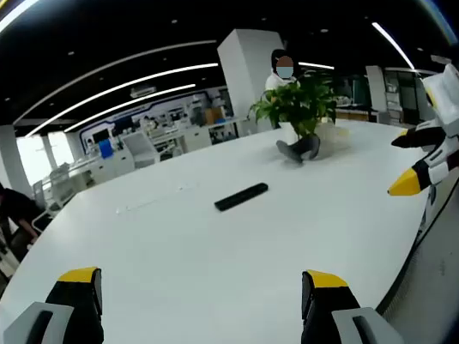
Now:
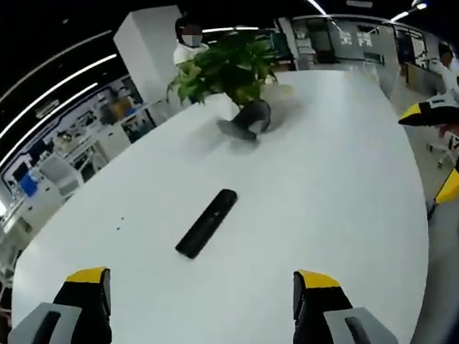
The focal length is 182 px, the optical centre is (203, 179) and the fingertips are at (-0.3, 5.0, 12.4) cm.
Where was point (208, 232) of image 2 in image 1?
[239, 201]
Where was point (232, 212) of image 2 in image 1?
[260, 196]
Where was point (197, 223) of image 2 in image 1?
[234, 195]
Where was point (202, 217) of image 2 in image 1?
[239, 193]
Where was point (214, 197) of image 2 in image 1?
[253, 185]
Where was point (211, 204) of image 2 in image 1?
[249, 188]
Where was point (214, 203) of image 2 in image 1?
[251, 188]
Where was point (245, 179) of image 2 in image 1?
[280, 183]
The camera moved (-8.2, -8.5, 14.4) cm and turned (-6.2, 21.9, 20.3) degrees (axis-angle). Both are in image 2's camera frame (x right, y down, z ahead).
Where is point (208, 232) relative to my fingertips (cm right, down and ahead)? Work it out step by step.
In image 1: (239, 201)
Lens distortion: small
With the camera's turn undone = (239, 201) rotated by (6.2, -21.9, -20.3) degrees = (172, 180)
Shift in y = 180 - 232 = -52 px
Pixels from centre = 180 - 179 = 1 px
Depth = (focal length * move down - pixels from centre * move ahead) / shift = (182 * (-8.5) - 1 * 14.4) / (-52) = (-1547 - 14.4) / (-52) = -1561.4 / (-52) = 30.0 cm
Right of the camera ~ 0.8 cm
Down from the camera ~ 9.0 cm
Offset = (right, down, depth) - fingertips = (0.8, 9.0, 30.0) - (-0.3, 5.0, 12.4) = (1.1, 4.0, 17.6) cm
Between the fingers? no
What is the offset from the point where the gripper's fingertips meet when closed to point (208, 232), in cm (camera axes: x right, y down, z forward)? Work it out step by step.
In image 1: (239, 201)
Lens distortion: small
With the camera's turn undone = (239, 201) rotated by (6.2, -21.9, -20.3) degrees = (172, 180)
Shift in y = 180 - 232 = -52 px
Pixels from centre = 180 - 179 = 1 px
Depth = (focal length * move down - pixels from centre * move ahead) / shift = (182 * (-8.5) - 1 * 14.4) / (-52) = (-1547 - 14.4) / (-52) = -1561.4 / (-52) = 30.0 cm
Right of the camera ~ 0.7 cm
Down from the camera ~ 9.1 cm
Offset = (right, down, depth) - fingertips = (0.7, 9.1, 30.0) - (-0.3, 5.0, 12.4) = (1.0, 4.1, 17.6) cm
Between the fingers? no
